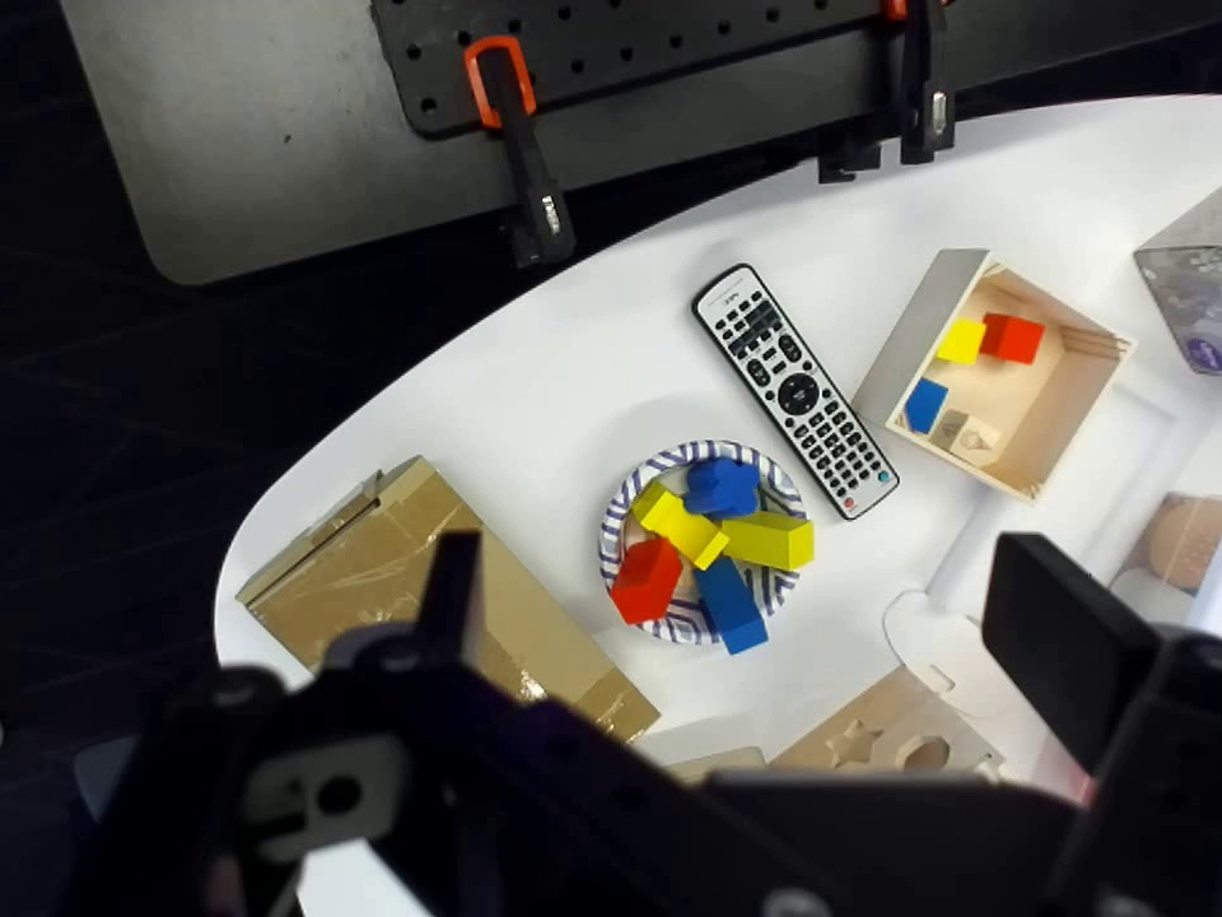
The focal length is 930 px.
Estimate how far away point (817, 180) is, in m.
0.645
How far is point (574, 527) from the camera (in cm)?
68.4
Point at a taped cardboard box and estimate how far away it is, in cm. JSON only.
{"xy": [341, 581], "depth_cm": 61.2}
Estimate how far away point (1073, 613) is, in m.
0.135
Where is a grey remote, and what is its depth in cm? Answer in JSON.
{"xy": [737, 310], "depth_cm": 63.8}
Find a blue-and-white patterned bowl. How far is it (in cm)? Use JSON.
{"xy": [681, 628], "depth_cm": 67.7}
